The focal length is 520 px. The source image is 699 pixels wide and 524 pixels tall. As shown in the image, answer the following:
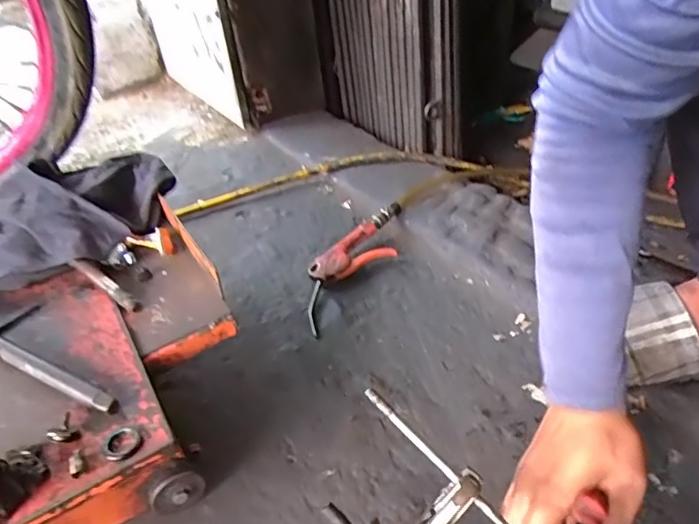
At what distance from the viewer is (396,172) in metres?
0.97

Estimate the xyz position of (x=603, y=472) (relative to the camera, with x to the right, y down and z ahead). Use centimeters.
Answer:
(17.0, 14.1, 35.0)

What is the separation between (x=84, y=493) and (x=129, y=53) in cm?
143.0

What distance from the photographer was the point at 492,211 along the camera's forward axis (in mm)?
786

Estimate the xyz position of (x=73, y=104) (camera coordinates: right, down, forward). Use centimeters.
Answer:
(-32.4, -18.5, 61.2)

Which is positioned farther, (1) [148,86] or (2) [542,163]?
(1) [148,86]

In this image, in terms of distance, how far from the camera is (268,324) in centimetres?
70.1

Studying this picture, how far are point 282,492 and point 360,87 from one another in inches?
35.43

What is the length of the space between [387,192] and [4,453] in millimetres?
705

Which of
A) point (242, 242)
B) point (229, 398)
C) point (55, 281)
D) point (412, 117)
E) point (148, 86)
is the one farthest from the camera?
point (148, 86)

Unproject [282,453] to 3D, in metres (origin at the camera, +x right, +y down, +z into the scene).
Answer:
(-0.071, 0.201, 0.547)

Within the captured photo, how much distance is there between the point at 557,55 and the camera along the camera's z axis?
378 mm

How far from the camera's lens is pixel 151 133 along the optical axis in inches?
51.41

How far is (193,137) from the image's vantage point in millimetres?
1244

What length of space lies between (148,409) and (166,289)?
0.15m

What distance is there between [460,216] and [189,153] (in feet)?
2.17

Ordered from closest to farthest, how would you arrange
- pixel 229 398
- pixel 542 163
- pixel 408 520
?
pixel 542 163
pixel 408 520
pixel 229 398

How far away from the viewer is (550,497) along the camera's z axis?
1.167ft

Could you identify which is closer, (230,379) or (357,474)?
(357,474)

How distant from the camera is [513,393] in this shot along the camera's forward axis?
57.0cm

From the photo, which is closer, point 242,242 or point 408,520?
point 408,520

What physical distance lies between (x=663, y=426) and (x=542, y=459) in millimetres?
219

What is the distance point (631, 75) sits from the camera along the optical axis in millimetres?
328
